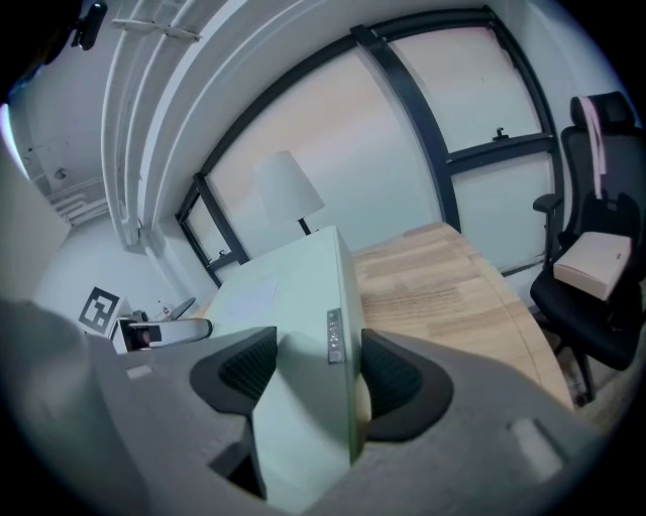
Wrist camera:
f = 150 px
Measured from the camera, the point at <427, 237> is 40 centimeters away.
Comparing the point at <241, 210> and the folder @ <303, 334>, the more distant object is the point at <241, 210>.
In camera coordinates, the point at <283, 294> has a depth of 13 centimeters.
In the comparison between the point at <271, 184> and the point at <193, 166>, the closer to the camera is the point at <271, 184>.
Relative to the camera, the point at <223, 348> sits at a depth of 6 centimeters.
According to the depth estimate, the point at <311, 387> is 7 centimeters from the camera.
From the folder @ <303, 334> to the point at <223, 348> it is 5 centimeters.
